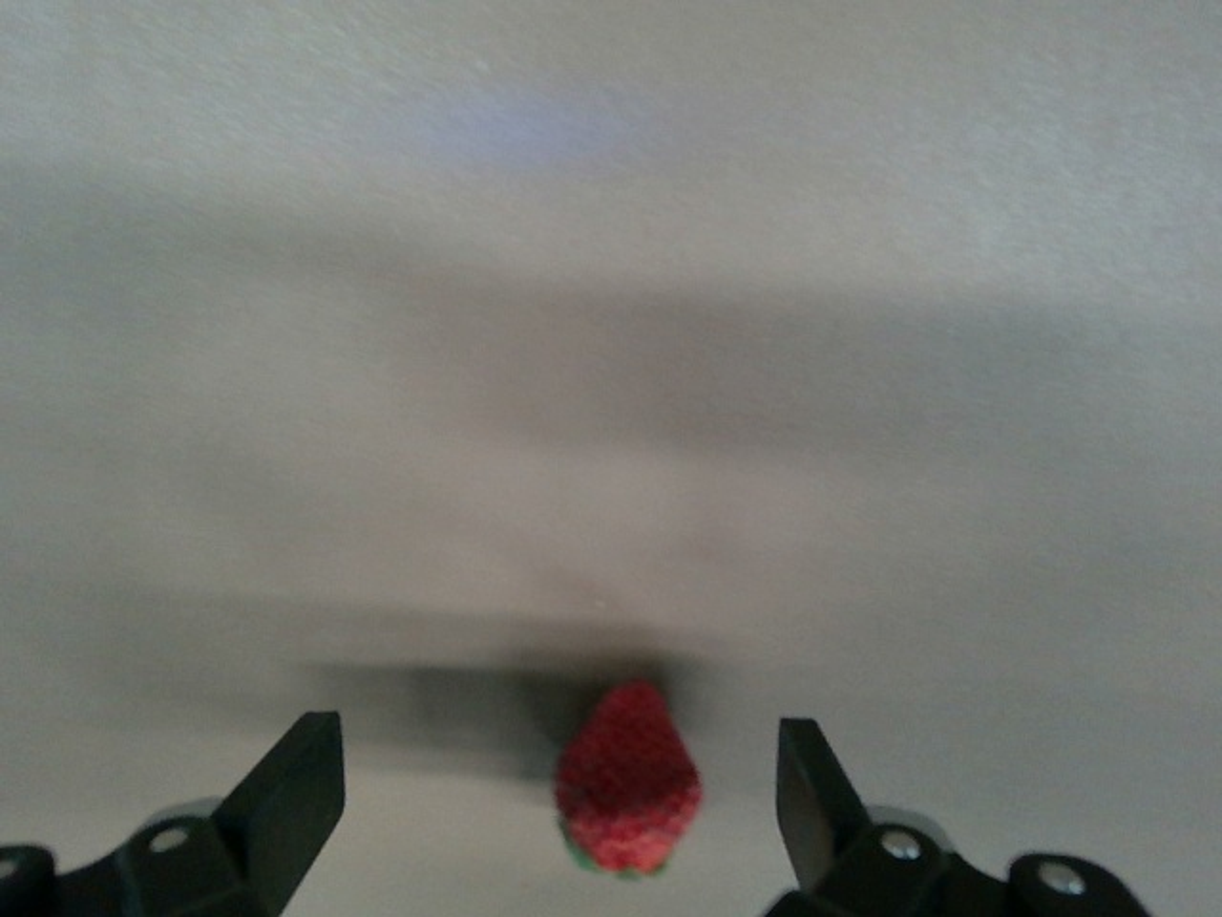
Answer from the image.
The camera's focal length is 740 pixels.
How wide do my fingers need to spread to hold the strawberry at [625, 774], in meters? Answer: 0.028 m or so.
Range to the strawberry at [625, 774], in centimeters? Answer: 14.9 cm, roughly.
